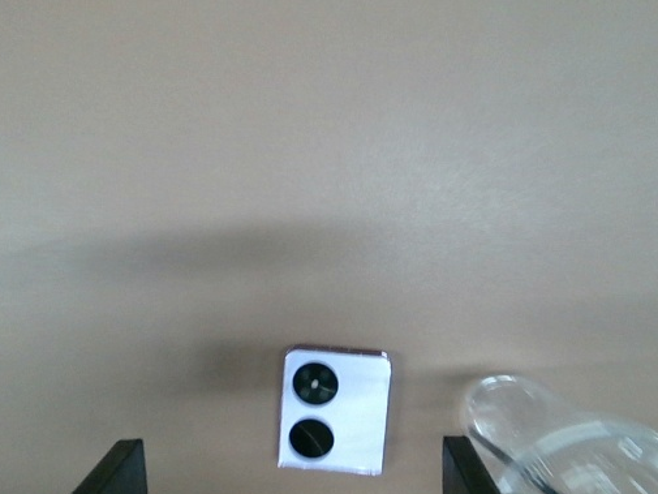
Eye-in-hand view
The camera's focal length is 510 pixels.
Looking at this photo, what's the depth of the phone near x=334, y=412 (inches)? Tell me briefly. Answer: Roughly 13.9 inches from the viewpoint.
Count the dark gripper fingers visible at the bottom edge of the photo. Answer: There are two dark gripper fingers.
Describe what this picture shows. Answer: A pale folding phone lies on a beige surface between two dark gripper fingers, with a clear glass-like object at the lower right.
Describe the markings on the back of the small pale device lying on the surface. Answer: two large black circles
